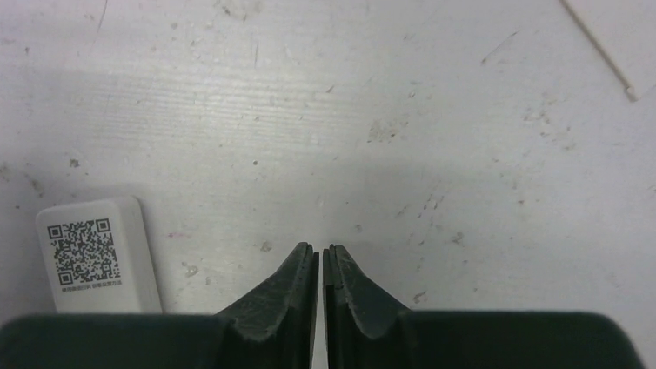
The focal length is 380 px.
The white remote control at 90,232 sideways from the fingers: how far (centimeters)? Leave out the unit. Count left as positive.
9.3
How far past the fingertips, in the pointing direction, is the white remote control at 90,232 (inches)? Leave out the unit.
0.3
